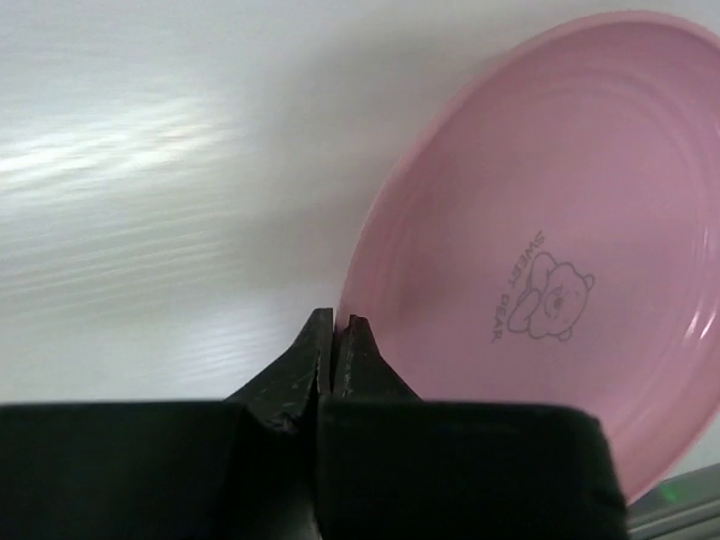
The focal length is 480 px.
### How far from the camera would you say the spot at pixel (223,446) is, in centimetres?
3.7

### What is the distance between the camera and the spot at pixel (435,162), in centimetres?
14.8

### Estimate the camera's range to the spot at pixel (534,539). I need it in centimetres.
2.9

### From the spot at pixel (223,446), how far is the spot at pixel (639,105), in centimetres?
18.0

### closer one? the spot at pixel (639,105) / the spot at pixel (492,496)
spot at pixel (492,496)

### Give an estimate of the distance between the spot at pixel (492,496) and the spot at pixel (226,218). I need it in centimetres.
16.0

### I'd like the distance from the camera to the spot at pixel (496,294). I need it in centimetres.
17.3

